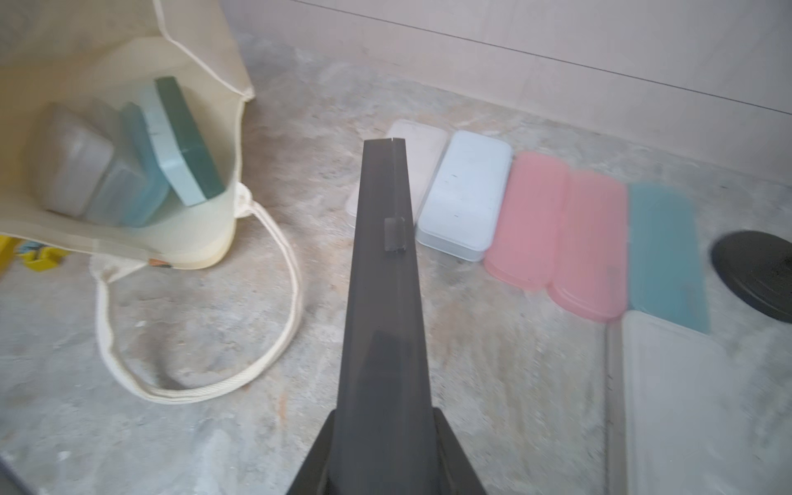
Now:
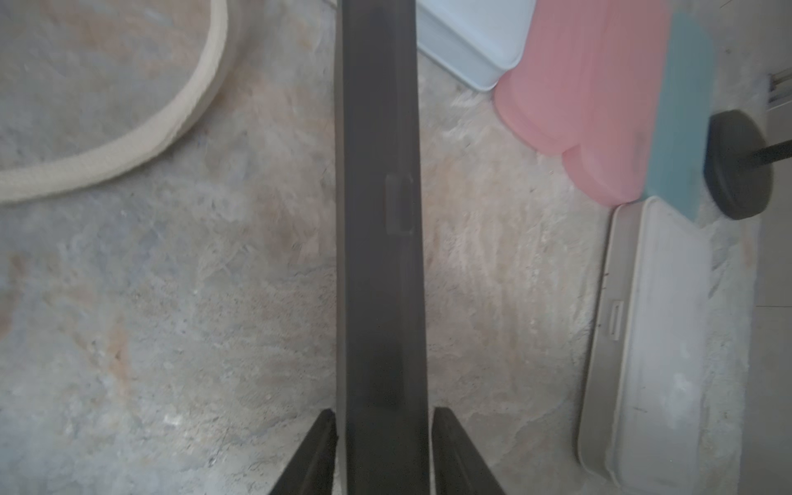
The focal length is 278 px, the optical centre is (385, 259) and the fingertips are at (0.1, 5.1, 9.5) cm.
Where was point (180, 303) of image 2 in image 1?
[309, 382]
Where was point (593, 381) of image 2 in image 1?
[614, 476]
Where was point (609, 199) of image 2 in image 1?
[595, 316]
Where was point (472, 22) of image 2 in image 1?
[455, 233]
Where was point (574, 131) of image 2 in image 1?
[546, 274]
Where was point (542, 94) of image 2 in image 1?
[515, 256]
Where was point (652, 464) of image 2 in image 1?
out of view
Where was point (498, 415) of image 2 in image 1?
[513, 492]
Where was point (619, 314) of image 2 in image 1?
[619, 408]
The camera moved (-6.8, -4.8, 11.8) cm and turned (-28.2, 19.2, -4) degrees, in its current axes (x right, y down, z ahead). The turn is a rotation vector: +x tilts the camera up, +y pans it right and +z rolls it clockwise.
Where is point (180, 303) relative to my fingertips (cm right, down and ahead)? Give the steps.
In image 1: (309, 382)
Lens distortion: small, but non-square pixels can throw off triangulation
Estimated depth ≈ 12.9 cm
Right of the camera = (x - centre x) * depth / focal length = (180 - 385) * 12.9 / 278 = -9.5 cm
Down from the camera = (y - centre y) * depth / focal length = (303 - 259) * 12.9 / 278 = 2.0 cm
From the fingertips = (right, down, depth) - fingertips = (-9.5, 2.0, 12.9) - (0.1, 5.1, 9.5) = (-9.6, -3.1, 3.4) cm
Would the fingertips close on that exact spot? no
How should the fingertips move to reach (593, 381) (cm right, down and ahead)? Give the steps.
In image 1: (614, 476)
Lens distortion: small
Corrected for the turn = (614, 476) rotated by (28.2, -19.2, 4) degrees = (455, 297)
Shift in x = 455 - 593 = -138 px
Pixels from centre = 455 - 385 = 70 px
Depth = (focal length * move right - pixels from centre * move ahead) / shift = (278 * (-6.8) - 70 * 11.8) / (-138) = (-1890.4 - 826) / (-138) = -2716.4 / (-138) = 19.7 cm
Right of the camera ≈ 14.9 cm
Down from the camera ≈ 8.1 cm
From the fingertips = (right, down, depth) - fingertips = (14.9, 8.1, 19.7) - (0.1, 5.1, 9.5) = (14.8, 3.0, 10.2) cm
Would the fingertips close on that exact spot? no
